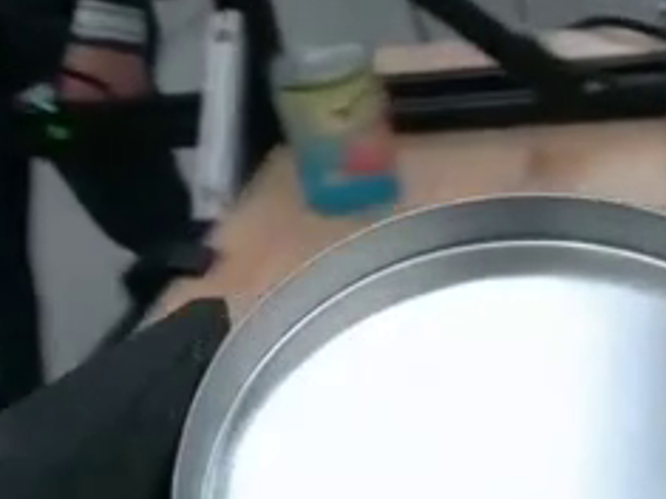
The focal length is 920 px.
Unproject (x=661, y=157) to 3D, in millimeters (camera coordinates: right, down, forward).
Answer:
(206, -57, 558)

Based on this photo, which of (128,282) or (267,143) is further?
(267,143)

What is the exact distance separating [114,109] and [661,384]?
0.73 m

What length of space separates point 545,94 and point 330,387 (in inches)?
21.78

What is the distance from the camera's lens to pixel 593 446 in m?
0.10

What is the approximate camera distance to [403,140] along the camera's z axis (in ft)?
2.17

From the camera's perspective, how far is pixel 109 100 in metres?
0.80

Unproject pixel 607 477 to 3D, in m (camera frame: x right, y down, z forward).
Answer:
(0.028, 0.023, 0.094)

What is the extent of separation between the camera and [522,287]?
0.362ft

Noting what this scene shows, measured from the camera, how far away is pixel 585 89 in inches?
24.21

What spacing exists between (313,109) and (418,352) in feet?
1.49

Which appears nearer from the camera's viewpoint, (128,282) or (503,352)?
(503,352)

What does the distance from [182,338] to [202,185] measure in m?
0.55

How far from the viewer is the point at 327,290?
0.11m

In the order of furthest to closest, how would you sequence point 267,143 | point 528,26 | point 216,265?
point 528,26
point 267,143
point 216,265

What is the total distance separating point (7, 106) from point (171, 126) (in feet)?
0.47

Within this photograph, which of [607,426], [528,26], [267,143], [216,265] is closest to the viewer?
[607,426]

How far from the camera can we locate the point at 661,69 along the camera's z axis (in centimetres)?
63.1

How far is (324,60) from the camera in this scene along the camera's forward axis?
0.56 metres

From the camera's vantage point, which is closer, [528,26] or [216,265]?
[216,265]

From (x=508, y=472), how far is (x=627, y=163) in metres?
0.50

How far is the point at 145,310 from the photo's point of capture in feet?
1.80

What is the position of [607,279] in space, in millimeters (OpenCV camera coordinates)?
(33, 4, 108)
